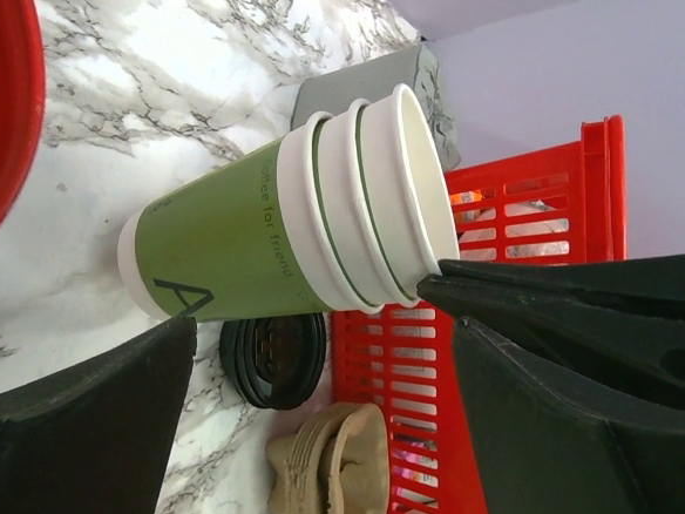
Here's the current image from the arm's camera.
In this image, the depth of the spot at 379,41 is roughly 55 centimeters.
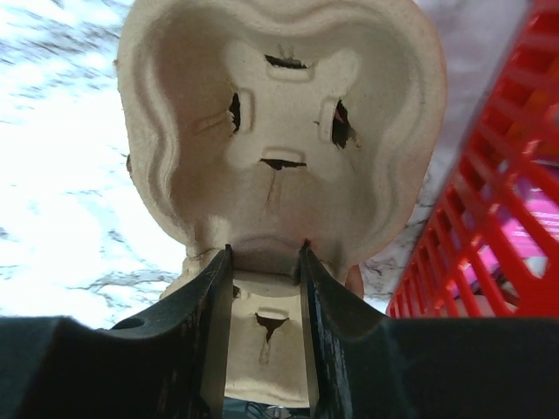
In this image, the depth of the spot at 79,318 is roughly 31 centimeters.
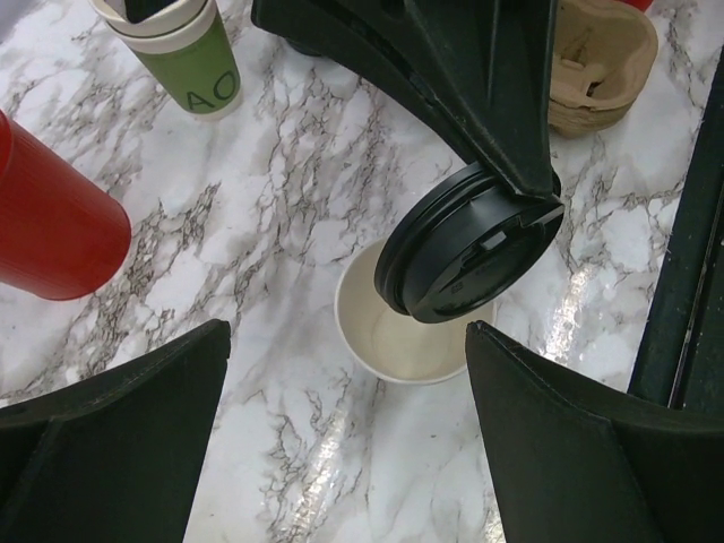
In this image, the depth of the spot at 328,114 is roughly 42 centimeters.
